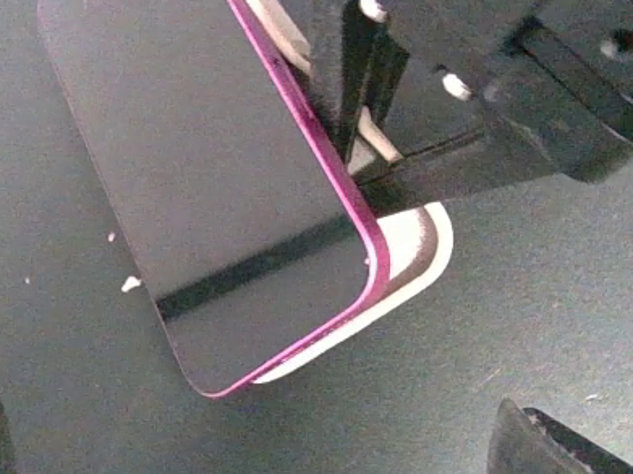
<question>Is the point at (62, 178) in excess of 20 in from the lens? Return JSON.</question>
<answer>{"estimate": false}</answer>
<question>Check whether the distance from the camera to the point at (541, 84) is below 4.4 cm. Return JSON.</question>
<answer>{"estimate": false}</answer>
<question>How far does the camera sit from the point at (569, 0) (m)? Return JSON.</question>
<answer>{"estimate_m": 0.072}</answer>
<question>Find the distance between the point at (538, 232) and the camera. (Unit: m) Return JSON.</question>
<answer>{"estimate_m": 0.191}</answer>
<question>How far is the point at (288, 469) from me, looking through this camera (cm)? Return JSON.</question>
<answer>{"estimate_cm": 17.8}</answer>
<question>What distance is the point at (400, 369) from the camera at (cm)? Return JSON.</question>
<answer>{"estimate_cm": 18.3}</answer>
